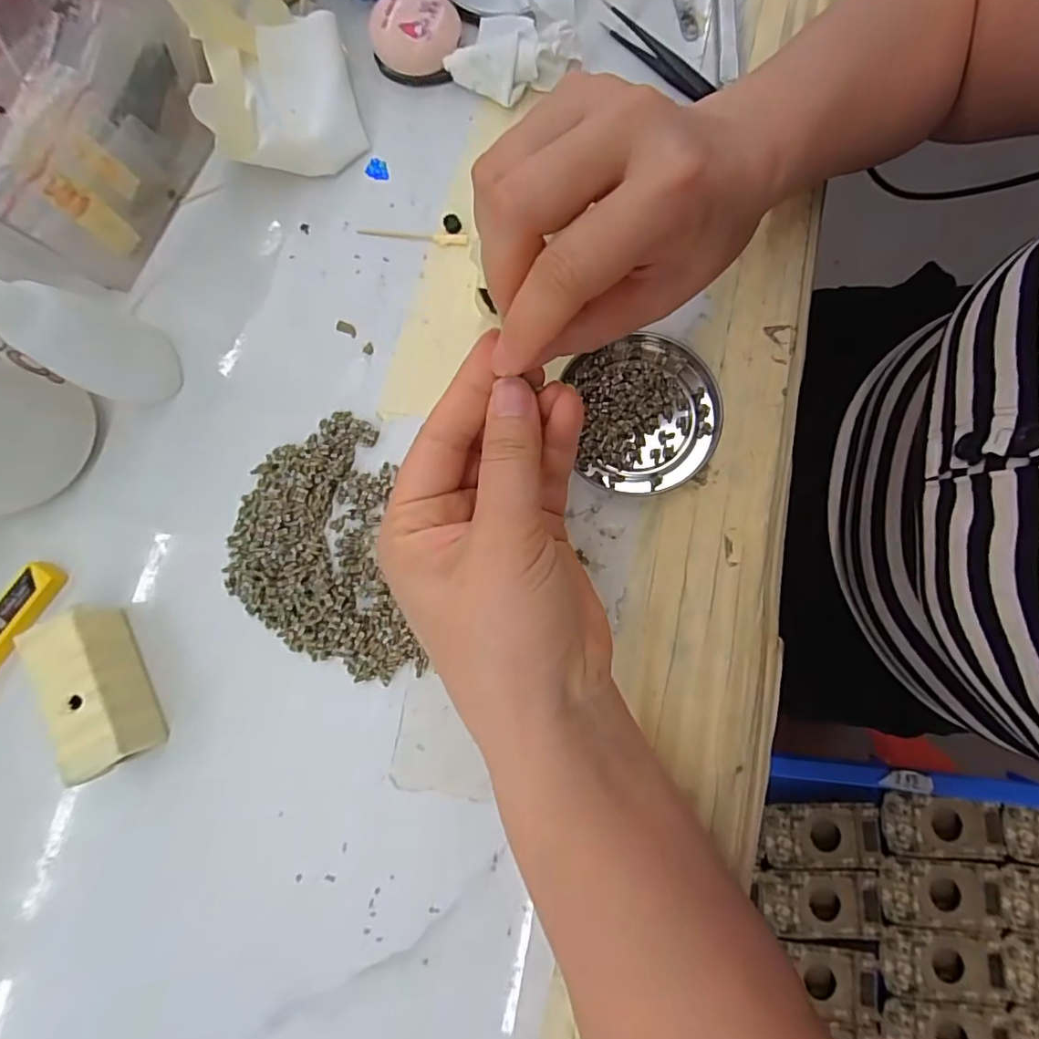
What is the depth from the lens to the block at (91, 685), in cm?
23.5
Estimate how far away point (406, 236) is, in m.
0.293
